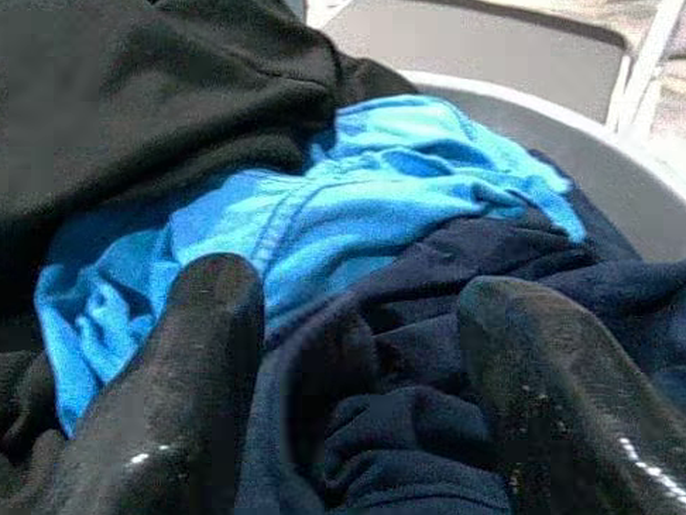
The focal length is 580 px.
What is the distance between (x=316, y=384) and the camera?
0.517 feet

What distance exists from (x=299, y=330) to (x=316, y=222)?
4.4 centimetres

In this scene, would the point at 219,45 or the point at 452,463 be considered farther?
the point at 219,45

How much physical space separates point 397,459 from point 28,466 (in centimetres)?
10.3

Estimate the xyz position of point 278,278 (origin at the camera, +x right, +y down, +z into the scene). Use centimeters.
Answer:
(-2.1, 0.7, 18.8)

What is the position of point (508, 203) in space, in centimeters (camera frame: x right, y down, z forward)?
(5.8, -1.9, 20.3)

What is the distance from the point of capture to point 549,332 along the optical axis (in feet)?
0.25

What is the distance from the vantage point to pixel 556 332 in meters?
0.07

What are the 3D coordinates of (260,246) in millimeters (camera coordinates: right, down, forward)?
(-27, -4, 188)

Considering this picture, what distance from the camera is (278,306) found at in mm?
187

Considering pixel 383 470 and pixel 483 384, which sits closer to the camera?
pixel 483 384

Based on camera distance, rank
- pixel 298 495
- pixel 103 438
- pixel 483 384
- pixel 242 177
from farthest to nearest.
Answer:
pixel 242 177, pixel 298 495, pixel 483 384, pixel 103 438

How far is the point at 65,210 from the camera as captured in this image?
173 mm

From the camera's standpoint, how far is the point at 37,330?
0.19m

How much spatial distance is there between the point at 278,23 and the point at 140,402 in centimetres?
19.6

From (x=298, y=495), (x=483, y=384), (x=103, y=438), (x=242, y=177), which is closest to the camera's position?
(x=103, y=438)

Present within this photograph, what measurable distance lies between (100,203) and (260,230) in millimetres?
52

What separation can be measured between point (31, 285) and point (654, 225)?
28.7 centimetres

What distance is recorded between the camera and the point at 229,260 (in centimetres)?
9.4

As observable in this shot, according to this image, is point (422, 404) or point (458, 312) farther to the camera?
point (422, 404)

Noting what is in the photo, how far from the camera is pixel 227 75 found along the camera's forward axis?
0.20 m

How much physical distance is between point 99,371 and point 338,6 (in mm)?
732

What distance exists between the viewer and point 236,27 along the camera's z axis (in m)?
0.21
